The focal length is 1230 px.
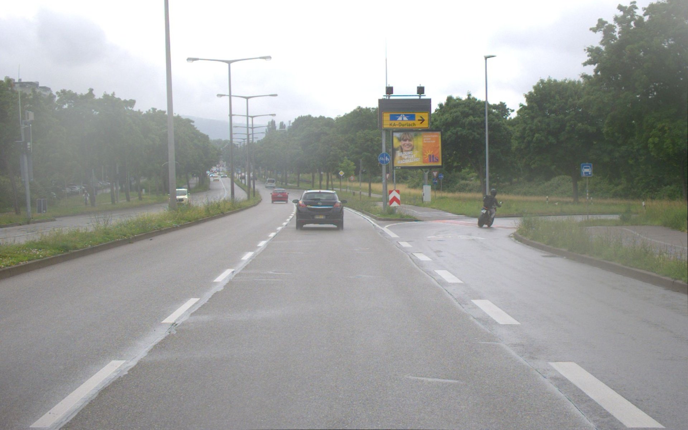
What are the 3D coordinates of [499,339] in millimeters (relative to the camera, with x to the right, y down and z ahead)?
(1570, 1271, 12196)

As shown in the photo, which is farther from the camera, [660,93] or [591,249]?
[660,93]

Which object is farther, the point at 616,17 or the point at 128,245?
the point at 616,17

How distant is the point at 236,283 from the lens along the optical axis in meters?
17.9

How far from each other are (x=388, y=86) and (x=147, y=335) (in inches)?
1932

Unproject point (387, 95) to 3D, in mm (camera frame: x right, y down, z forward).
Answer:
(2263, -5648, 60377)

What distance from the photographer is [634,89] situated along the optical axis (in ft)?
195

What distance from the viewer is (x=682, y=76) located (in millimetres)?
63929

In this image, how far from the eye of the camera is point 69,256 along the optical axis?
2390 centimetres

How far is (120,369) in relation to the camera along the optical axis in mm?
9819

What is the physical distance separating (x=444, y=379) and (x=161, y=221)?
27.9m

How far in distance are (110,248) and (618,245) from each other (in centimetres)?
1078

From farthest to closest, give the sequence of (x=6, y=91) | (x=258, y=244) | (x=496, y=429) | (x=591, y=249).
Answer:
(x=6, y=91) → (x=258, y=244) → (x=591, y=249) → (x=496, y=429)

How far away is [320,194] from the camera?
42505 mm

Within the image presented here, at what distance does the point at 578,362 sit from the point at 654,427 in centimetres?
270

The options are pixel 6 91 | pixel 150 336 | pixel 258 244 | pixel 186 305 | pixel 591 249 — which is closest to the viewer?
pixel 150 336

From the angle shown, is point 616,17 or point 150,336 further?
point 616,17

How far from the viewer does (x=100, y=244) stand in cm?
2675

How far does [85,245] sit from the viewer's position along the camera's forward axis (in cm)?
2535

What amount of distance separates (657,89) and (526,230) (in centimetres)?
2927

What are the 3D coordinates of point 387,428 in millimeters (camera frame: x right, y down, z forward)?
(284, 1344, 7636)

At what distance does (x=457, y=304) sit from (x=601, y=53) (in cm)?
4796

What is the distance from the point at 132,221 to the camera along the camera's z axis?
34.2 meters
